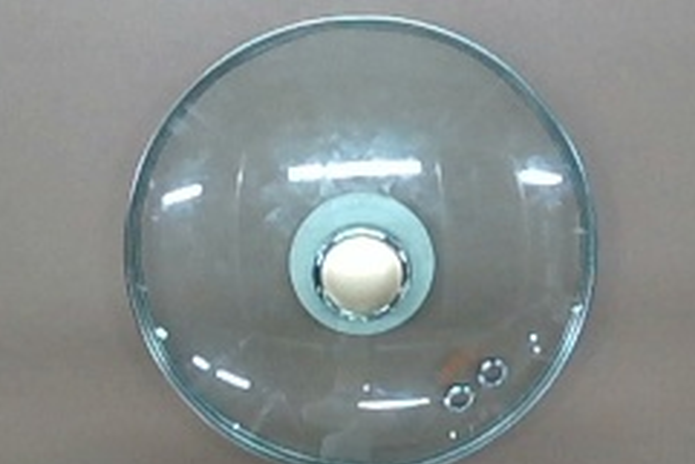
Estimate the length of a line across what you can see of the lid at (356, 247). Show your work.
Real size ≈ 23.7 cm
Opposite edges: (128, 247), (592, 247)
Size in the image = 592 - 128 = 464 px
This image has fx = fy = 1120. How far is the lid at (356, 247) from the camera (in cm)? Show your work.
Distance = focal length * real size / size in the image = 1120 * 23.7 / 464 = 57.2 cm
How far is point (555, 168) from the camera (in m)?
0.566
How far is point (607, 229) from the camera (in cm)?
57.0
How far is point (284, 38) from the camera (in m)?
0.559
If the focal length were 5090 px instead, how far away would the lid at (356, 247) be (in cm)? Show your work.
Distance = focal length * real size / size in the image = 5090 * 23.7 / 464 = 260.0 cm
